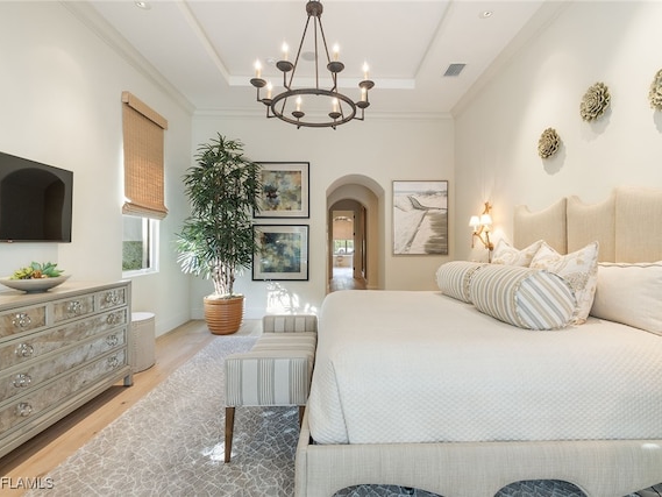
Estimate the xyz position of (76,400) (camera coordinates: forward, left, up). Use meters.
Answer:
(2.07, 1.61, -0.97)

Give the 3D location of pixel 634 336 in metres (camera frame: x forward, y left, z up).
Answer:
(1.32, -1.34, -0.39)

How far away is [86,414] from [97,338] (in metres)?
0.51

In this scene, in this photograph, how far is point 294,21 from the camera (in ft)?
9.86

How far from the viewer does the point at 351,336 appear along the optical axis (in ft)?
4.59

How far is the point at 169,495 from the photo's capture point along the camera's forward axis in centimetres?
147

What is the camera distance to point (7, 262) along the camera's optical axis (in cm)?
214

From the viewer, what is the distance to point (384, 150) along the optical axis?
16.0 feet

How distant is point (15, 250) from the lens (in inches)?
86.6

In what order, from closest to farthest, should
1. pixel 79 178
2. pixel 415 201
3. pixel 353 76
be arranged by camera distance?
pixel 79 178
pixel 353 76
pixel 415 201

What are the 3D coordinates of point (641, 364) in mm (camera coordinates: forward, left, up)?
(1205, -1253, -469)

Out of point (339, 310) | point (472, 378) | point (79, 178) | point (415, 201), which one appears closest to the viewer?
point (472, 378)

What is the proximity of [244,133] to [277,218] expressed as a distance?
138 cm

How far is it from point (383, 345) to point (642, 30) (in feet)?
8.01

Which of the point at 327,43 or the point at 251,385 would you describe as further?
the point at 327,43

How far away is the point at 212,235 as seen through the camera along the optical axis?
3.98 m

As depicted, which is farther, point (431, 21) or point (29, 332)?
point (431, 21)

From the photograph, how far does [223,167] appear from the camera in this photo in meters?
4.11

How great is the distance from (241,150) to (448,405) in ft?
14.9

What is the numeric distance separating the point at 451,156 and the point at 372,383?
14.7 ft

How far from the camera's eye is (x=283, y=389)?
1.70 metres

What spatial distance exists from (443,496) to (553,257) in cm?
153

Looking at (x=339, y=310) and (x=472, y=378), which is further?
(x=339, y=310)
